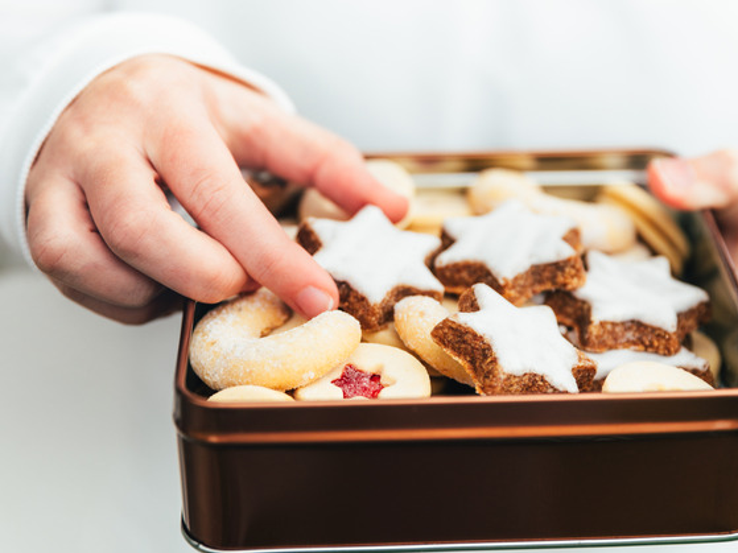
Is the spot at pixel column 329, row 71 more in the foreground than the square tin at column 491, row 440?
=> No
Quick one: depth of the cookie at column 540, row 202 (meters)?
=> Around 0.548 meters.
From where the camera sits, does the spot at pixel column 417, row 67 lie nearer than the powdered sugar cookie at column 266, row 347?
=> No
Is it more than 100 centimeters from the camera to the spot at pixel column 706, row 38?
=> No
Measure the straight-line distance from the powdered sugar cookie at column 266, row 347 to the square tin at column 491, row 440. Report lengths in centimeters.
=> ~8.2 centimeters
